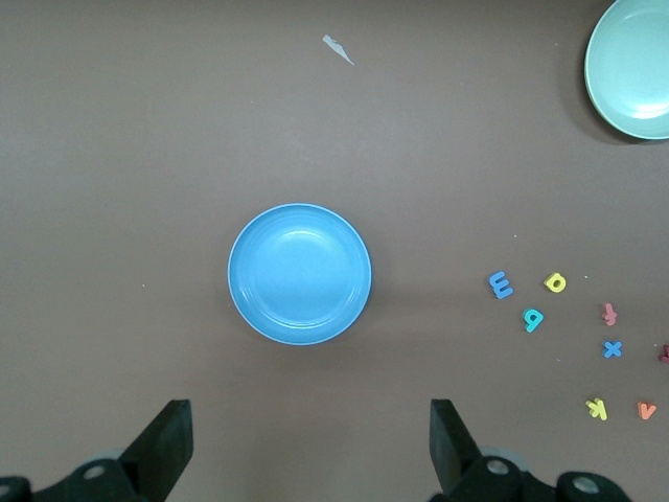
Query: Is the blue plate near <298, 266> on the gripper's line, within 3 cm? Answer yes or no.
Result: No
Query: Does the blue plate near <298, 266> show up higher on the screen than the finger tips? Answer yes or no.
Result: Yes.
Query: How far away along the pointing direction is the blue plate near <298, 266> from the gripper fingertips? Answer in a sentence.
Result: Along where the gripper points, the separation between its tips and the blue plate near <298, 266> is 41.5 cm.
